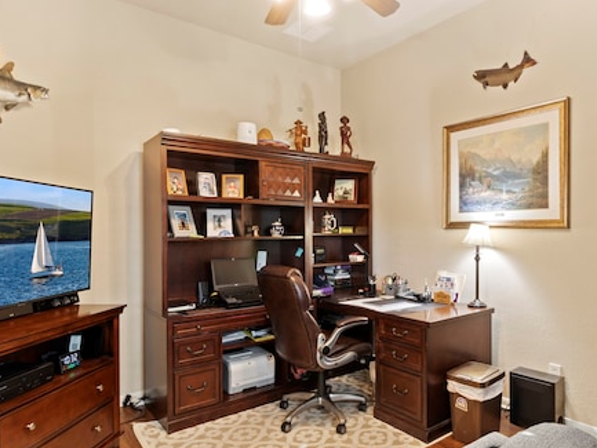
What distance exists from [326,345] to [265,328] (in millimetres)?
808

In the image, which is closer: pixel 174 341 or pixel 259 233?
pixel 174 341

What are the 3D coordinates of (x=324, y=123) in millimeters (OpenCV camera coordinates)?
(262, -930, 3882)

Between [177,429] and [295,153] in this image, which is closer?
[177,429]

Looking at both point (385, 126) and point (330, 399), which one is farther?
point (385, 126)

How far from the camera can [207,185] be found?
335cm

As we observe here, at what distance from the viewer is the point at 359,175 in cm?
404

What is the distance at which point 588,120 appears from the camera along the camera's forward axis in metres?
2.43

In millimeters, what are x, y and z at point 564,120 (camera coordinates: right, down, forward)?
(1743, -677, 2536)

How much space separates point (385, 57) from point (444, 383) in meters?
2.97

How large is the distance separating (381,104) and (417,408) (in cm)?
276

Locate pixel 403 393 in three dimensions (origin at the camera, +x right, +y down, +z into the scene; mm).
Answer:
(713, 1150, 2648)

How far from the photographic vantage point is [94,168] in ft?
10.5

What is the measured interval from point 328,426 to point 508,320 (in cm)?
149

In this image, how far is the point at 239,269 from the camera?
11.4 ft

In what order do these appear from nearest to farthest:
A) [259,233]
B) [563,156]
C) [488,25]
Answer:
[563,156]
[488,25]
[259,233]

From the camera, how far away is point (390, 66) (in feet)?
12.7

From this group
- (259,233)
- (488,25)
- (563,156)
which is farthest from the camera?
(259,233)

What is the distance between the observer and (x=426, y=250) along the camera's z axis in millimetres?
3455

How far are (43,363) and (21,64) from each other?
1.83m

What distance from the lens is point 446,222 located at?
10.8 ft

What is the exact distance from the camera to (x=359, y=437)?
8.38 ft

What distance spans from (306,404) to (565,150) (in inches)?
96.4
